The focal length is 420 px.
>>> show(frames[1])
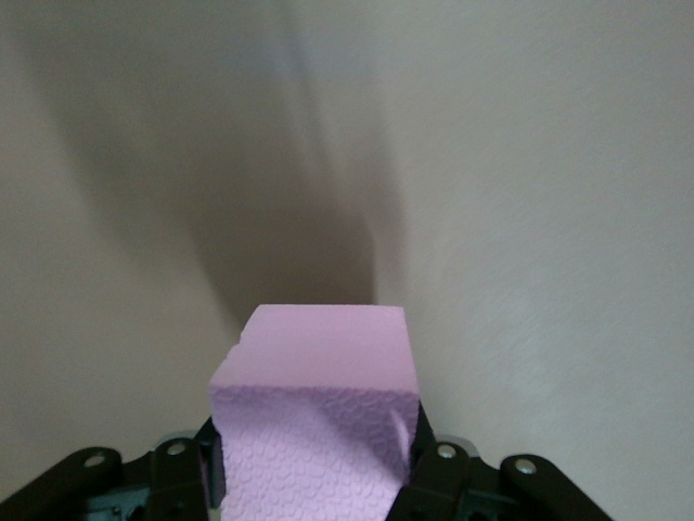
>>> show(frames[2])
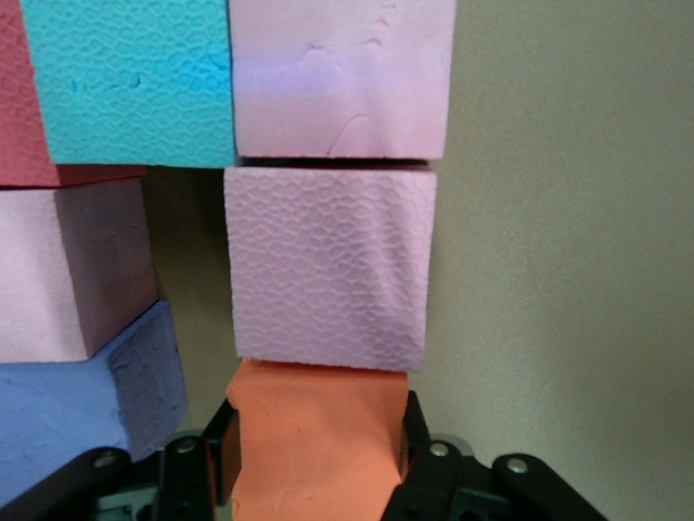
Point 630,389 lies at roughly 18.3 centimetres from the camera.
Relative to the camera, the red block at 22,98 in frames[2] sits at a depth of 12.3 centimetres.
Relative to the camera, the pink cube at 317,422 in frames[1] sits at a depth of 11.4 centimetres.
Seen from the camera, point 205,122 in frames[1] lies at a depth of 18.5 centimetres.
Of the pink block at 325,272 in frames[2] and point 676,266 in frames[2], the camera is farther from point 676,266 in frames[2].
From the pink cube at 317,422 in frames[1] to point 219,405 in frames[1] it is 2.7 centimetres.
